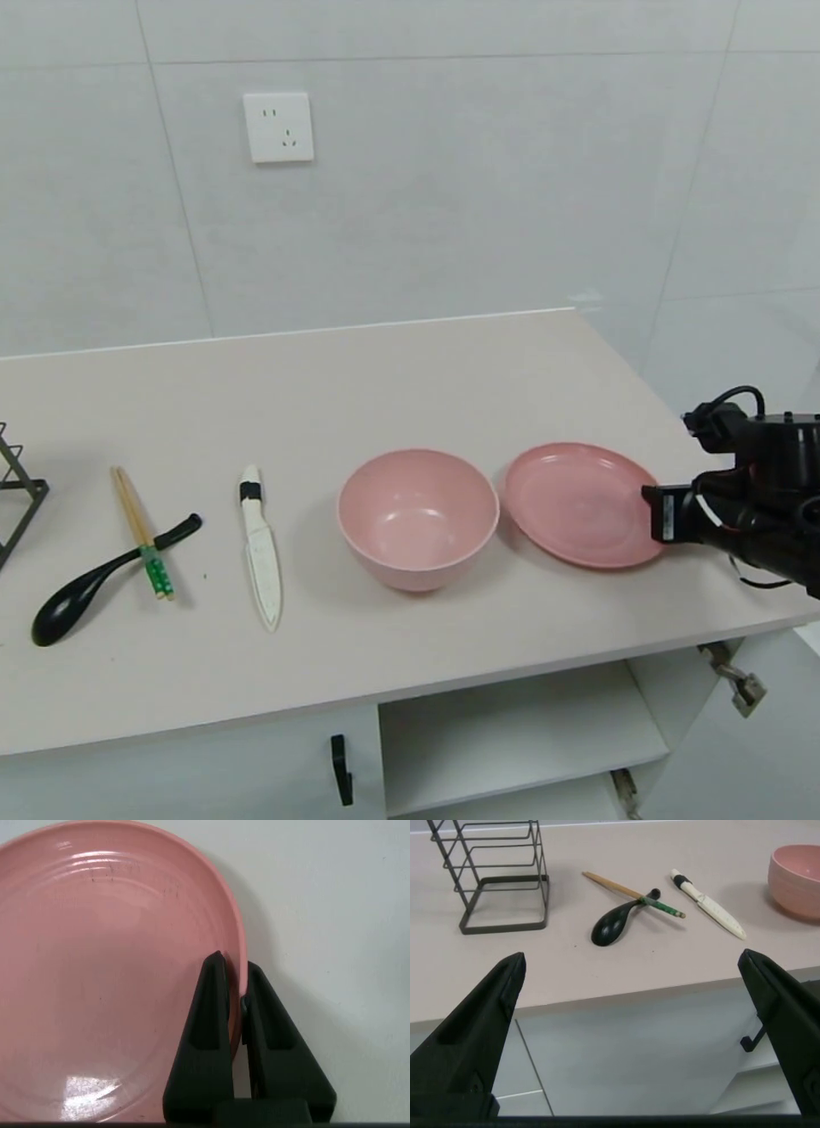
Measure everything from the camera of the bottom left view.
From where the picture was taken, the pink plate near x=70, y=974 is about 153 millimeters away.
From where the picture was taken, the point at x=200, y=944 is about 144 millimeters away.
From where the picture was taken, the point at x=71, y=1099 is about 133 millimeters away.
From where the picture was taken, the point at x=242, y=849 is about 172 millimeters away.
